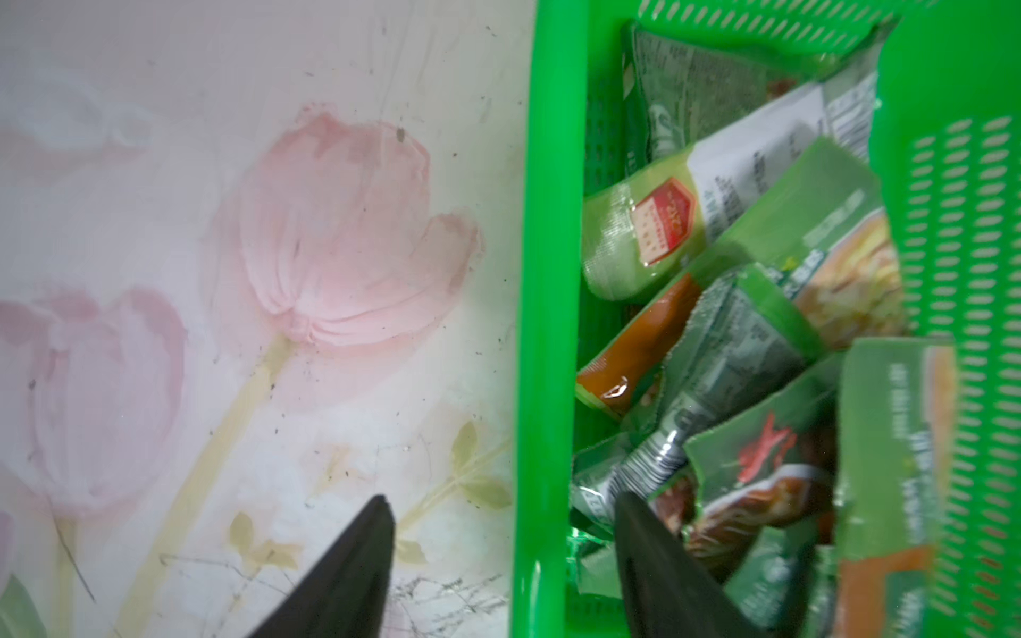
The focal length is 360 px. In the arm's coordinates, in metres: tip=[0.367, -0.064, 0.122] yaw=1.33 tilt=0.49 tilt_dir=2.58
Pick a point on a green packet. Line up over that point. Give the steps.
Green packet: pixel (898, 382)
Where the gripper would land: (504, 513)
Error right in the picture ≈ 0.136 m
Error up in the picture ≈ 0.027 m
Picture right, in the arm's axes = (cos(yaw), sin(yaw)) = (cos(1.33), sin(1.33)) = (0.238, 0.971)
Picture up, in the arm's axes = (-sin(yaw), cos(yaw)) = (-0.971, 0.238)
Move = error right × picture right + error up × picture up = 0.136 × (0.238, 0.971) + 0.027 × (-0.971, 0.238) = (0.006, 0.138) m
Goal = tip + move = (0.367, -0.064) + (0.006, 0.138) = (0.373, 0.074) m
Length of the move = √(0.006² + 0.138²) = 0.138 m
Lined up before the move (within 0.02 m)? 0.138 ≥ 0.02, so no
